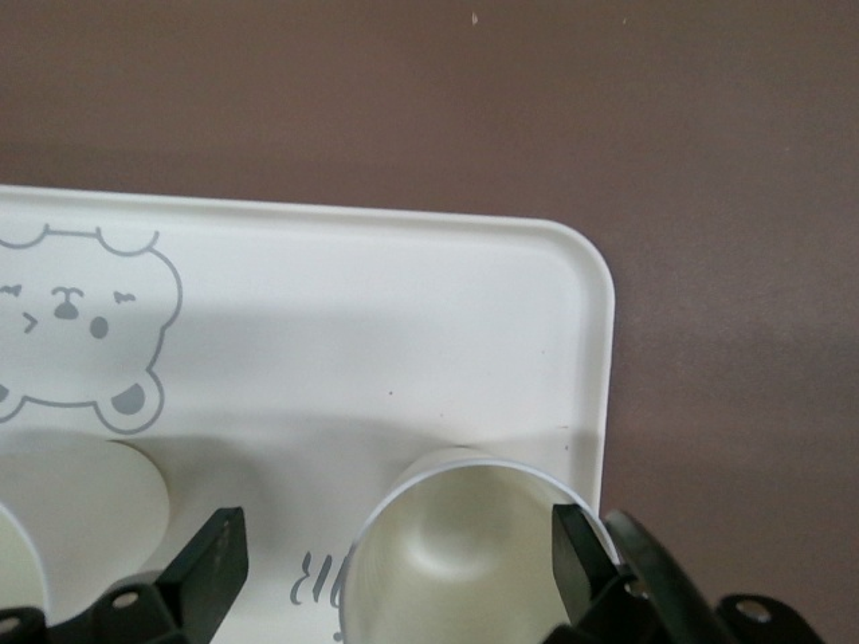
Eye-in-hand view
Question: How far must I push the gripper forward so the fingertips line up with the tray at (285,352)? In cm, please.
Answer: 6.9 cm.

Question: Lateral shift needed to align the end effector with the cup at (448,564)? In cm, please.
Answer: 1.8 cm right.

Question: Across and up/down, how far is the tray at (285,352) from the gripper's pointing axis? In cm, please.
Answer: 5.3 cm left and 4.0 cm up.

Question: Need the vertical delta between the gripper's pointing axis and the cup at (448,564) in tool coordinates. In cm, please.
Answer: 4.7 cm down.

